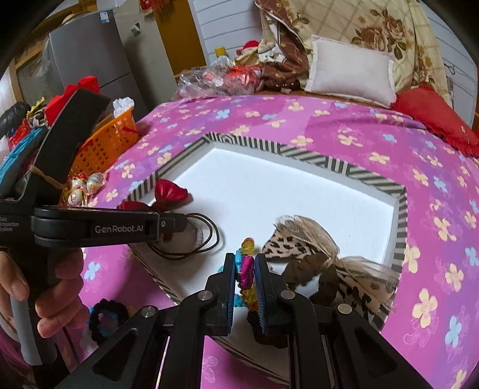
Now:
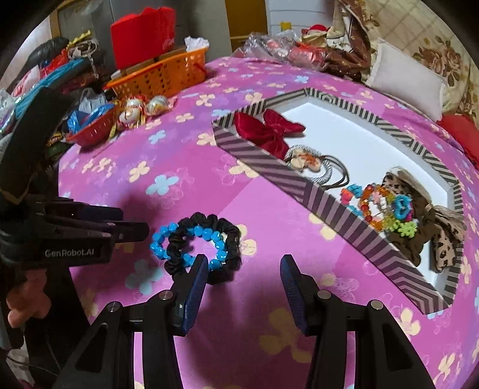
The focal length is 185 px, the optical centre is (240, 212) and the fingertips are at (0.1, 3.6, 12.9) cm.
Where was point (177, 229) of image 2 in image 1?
[93, 312]
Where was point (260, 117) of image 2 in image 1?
[151, 194]
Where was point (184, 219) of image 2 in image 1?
[96, 304]
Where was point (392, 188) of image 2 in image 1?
[283, 243]
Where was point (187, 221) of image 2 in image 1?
[98, 306]
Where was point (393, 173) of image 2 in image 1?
[282, 224]
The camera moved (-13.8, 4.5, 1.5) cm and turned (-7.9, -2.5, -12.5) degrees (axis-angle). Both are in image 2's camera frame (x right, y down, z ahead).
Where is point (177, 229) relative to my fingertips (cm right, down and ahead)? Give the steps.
Same point in image 1: (93, 312)
Lens distortion: too large to triangulate
Estimated depth ≈ 15.4 cm
Right of the camera ≈ -5.5 cm
Down from the camera ≈ 1.5 cm
Offset = (right, down, depth) - fingertips = (-5.5, 1.5, 15.4) - (0.1, 3.6, 12.9) = (-5.6, -2.1, 2.5) cm
Between the fingers? no
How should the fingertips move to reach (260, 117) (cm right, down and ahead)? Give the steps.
Same point in image 1: (151, 194)
Lens distortion: too large to triangulate
Estimated depth ≈ 25.8 cm
Right of the camera ≈ 3.1 cm
Down from the camera ≈ -14.7 cm
Offset = (right, down, depth) - fingertips = (3.1, -14.7, 25.8) - (0.1, 3.6, 12.9) = (3.0, -18.3, 12.9) cm
Between the fingers? no
